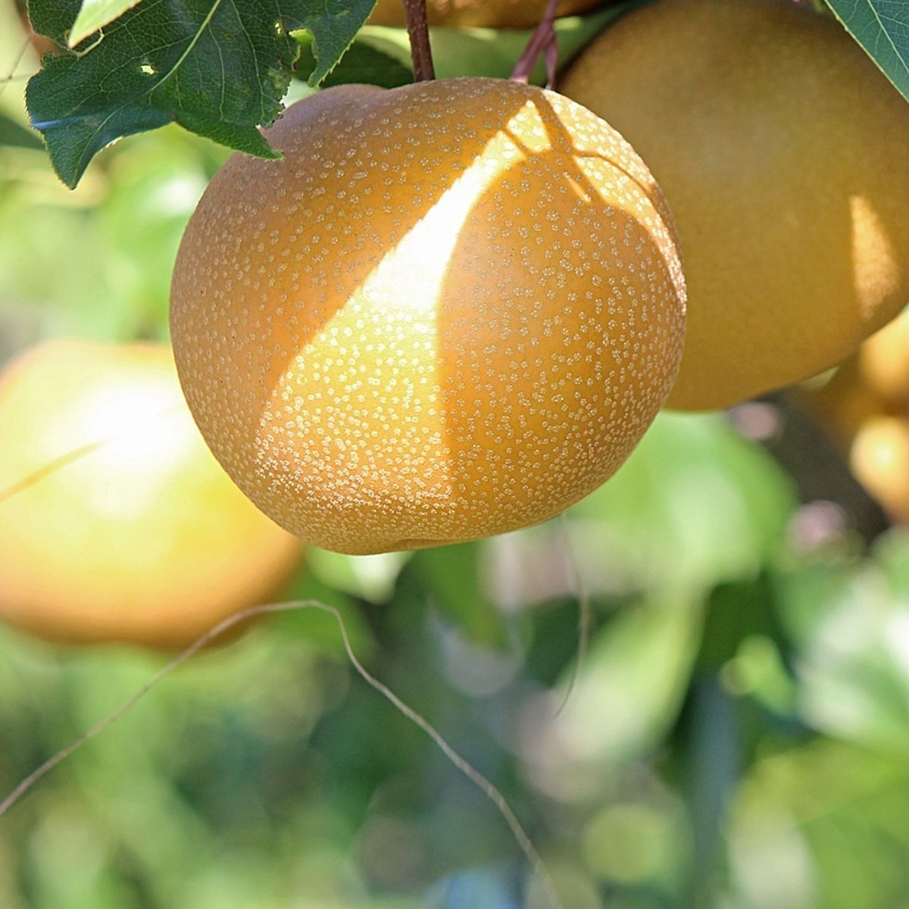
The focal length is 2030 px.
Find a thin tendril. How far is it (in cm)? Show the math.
Pixel: (581, 608)
Endpoints: (563, 513), (564, 708)
Size in pixels = √((564 - 563)² + (708 - 513)²) = 195 px
Real size ≈ 4.2 cm
Depth = focal length × real size / size in pixels = 2030 × 4.2 / 195 = 43.7 cm
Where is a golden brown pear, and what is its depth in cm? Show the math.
Pixel: (429, 310)
Endpoints: (189, 395), (669, 227)
Size in pixels = √((669 - 189)² + (395 - 227)²) = 509 px
Real size ≈ 8.4 cm
Depth = focal length × real size / size in pixels = 2030 × 8.4 / 509 = 33.5 cm
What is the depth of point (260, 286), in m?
0.332
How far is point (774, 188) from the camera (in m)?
0.397
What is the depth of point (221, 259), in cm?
33.8
